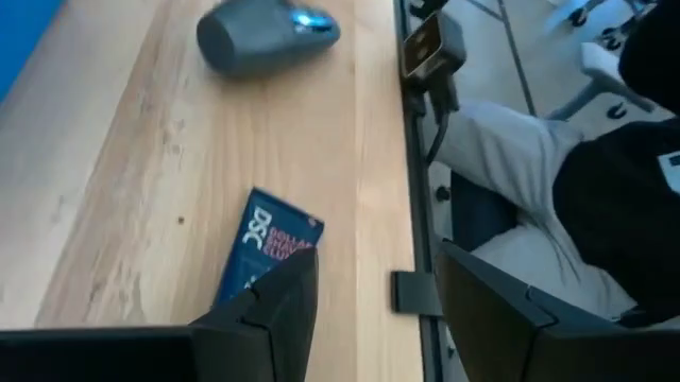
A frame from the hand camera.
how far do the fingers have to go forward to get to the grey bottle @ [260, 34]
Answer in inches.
Around 4.4 in to go.
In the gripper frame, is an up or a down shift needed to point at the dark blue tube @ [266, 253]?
Go down.
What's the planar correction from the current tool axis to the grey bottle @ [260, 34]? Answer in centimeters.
Move 5.6 cm left and 7.4 cm up.
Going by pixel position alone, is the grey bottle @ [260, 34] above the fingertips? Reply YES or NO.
YES.
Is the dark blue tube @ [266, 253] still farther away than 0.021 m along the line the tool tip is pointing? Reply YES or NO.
YES
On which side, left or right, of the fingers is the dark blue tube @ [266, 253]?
Left, judging by the image.
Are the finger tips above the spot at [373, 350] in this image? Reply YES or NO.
YES.
